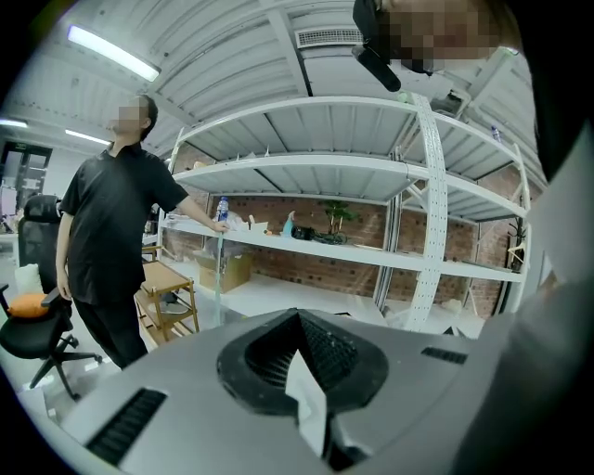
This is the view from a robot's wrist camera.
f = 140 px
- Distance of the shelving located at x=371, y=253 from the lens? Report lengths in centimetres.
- Its depth is about 54.7 centimetres.
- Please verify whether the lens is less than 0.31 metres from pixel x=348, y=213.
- No
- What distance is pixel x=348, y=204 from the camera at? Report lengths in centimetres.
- About 118.5 centimetres.
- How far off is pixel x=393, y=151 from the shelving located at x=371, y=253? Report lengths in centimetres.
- Just about 109.6 centimetres.
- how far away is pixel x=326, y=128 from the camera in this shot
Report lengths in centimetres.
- I'd estimate 86.0 centimetres.
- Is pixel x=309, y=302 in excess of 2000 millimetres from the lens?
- No
